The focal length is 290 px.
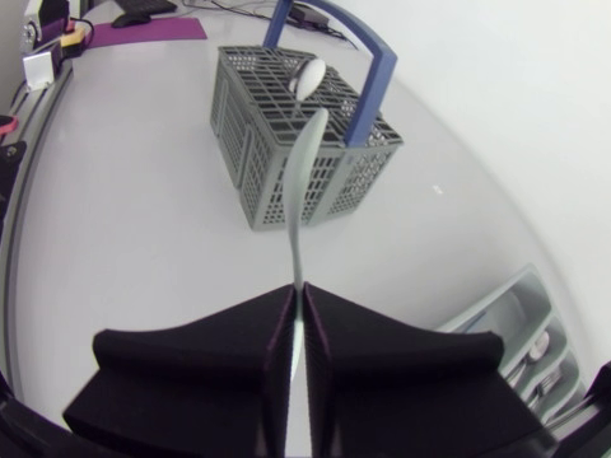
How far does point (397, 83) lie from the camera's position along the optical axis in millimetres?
792

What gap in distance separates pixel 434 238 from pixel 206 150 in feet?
1.12

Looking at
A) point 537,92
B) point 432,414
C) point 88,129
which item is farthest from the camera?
point 537,92

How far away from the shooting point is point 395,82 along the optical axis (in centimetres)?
79.0

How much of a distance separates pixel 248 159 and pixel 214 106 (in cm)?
14.6

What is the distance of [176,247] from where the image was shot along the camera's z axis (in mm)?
266

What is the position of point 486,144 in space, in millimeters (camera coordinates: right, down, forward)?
(462, -209, 609)

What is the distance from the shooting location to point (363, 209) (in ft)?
1.25

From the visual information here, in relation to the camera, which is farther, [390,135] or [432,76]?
[432,76]

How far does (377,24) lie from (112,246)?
1023 mm

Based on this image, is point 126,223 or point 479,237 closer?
point 126,223

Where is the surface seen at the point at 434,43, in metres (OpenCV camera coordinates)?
(0.376, -0.528, 0.648)

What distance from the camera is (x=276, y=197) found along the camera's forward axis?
27.2cm

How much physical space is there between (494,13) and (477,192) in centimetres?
48.1

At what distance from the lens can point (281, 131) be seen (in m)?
0.24

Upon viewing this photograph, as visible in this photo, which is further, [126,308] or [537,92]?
[537,92]

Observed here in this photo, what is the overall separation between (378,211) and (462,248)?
154 mm

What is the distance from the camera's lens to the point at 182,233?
0.28 meters

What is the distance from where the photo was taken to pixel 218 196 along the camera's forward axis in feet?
1.05

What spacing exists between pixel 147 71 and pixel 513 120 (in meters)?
0.81

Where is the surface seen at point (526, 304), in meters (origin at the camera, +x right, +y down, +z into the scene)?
(0.345, 0.124, 0.346)

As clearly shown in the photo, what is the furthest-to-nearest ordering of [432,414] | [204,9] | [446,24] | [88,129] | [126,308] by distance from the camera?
[204,9] > [446,24] > [88,129] > [126,308] > [432,414]

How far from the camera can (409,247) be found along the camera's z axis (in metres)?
0.37
